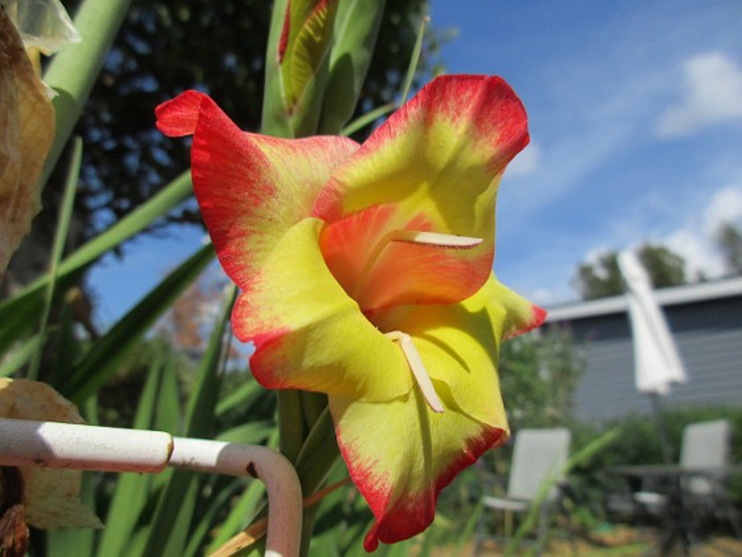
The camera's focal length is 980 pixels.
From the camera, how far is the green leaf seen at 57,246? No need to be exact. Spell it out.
Thirty-seven centimetres.
